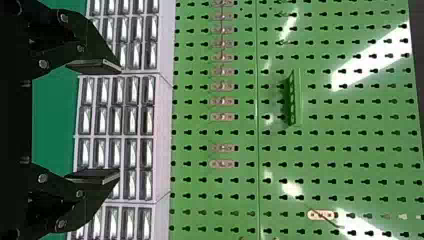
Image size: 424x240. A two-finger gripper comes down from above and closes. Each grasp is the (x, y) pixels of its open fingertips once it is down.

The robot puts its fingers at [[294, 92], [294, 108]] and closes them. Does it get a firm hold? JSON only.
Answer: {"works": false, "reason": "too_narrow"}

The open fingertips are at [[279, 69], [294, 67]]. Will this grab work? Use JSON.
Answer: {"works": false, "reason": "slips"}

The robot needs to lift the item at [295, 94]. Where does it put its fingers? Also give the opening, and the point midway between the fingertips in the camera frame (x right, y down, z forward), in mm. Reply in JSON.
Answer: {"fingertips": [[283, 91], [305, 106]], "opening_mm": 79, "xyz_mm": [246, -69, 650]}

